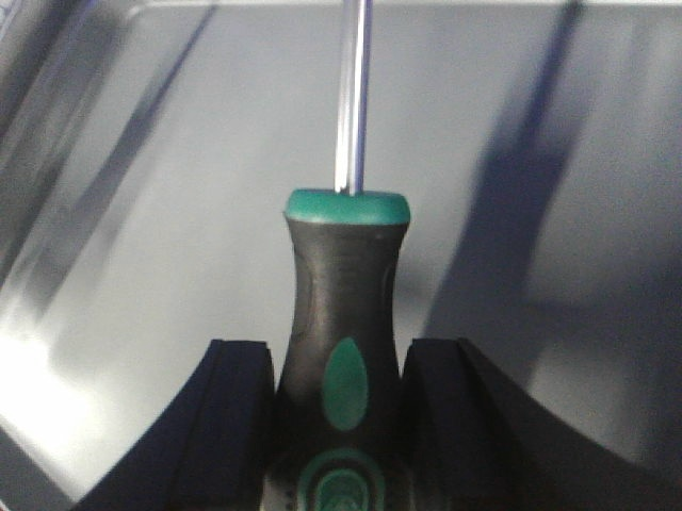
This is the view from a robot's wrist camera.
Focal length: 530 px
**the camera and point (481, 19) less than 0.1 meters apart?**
no

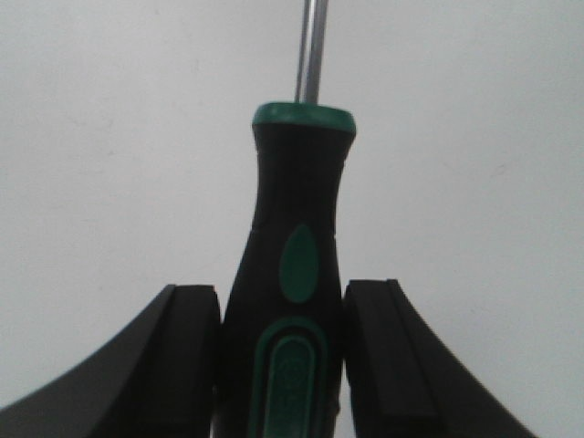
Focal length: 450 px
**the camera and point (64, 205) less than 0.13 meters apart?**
no

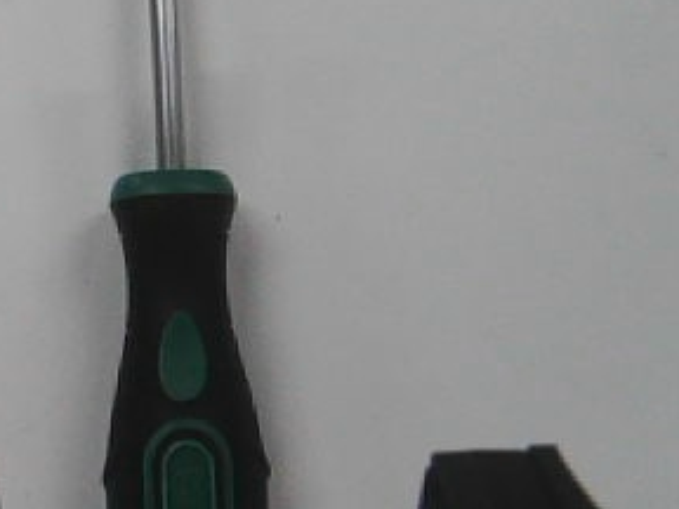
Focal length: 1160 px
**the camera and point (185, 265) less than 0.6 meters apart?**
yes

